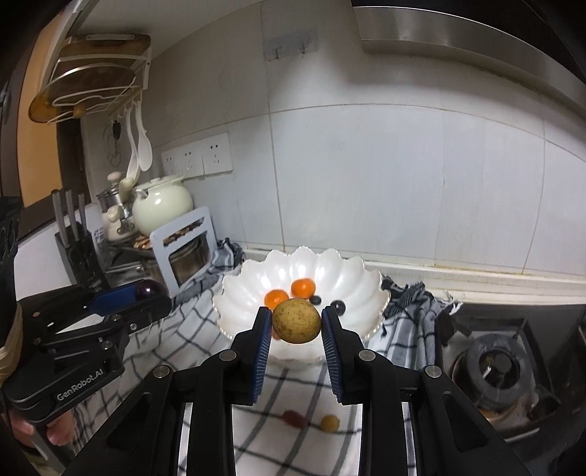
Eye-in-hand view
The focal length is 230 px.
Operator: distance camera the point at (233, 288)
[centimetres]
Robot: roughly 39.7 cm
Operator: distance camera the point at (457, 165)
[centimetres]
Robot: roughly 30.9 cm
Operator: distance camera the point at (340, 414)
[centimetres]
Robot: roughly 22.0 cm
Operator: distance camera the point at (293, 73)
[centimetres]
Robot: roughly 33.3 cm
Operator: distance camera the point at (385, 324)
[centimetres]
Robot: roughly 35.1 cm
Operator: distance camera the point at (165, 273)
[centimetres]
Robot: roughly 41.2 cm
